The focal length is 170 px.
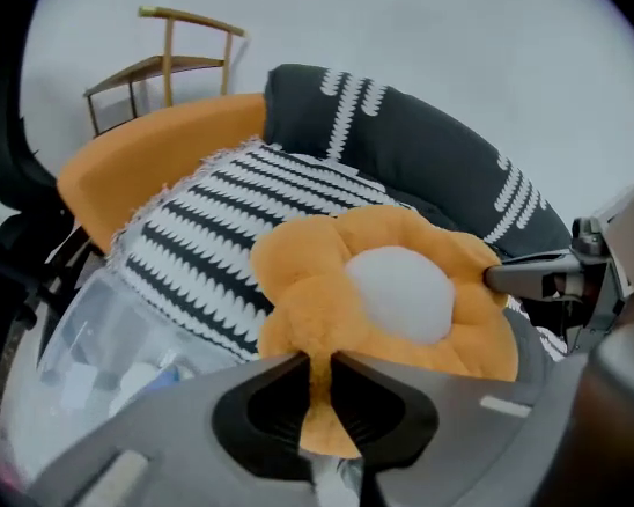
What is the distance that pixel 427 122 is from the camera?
37.2 centimetres

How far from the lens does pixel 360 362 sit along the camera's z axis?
7.9 centimetres

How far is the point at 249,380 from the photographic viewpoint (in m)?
0.061

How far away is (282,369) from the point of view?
0.074 m

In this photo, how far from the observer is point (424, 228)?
0.568 feet

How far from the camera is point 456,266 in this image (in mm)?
156

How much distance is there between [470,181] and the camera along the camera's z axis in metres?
0.406

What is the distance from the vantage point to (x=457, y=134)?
1.182 ft
